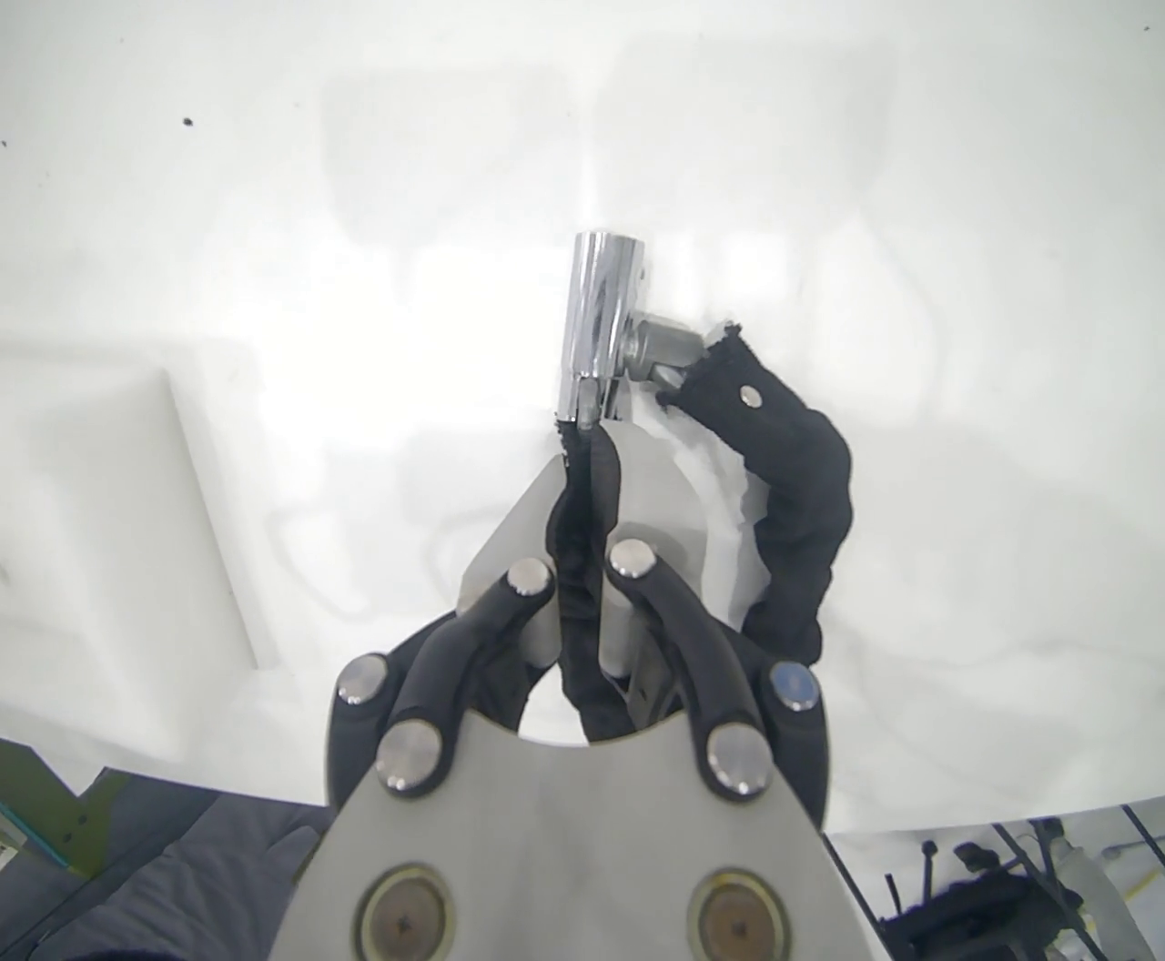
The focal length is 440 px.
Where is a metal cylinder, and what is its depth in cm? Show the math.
Position in the image: (608, 261)
Edge pixels: (588, 427), (610, 234)
Span in the image = sqrt((610 - 588)^2 + (427 - 234)^2) = 194 px
Real span ≈ 4.9 cm
Depth = focal length * real span / span in the image = 440 * 4.9 / 194 = 11.1 cm
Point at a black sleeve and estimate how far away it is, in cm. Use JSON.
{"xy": [790, 445], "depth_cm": 11.8}
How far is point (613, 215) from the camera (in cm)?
11.4
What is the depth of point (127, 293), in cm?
13.0
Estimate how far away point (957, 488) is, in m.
0.142
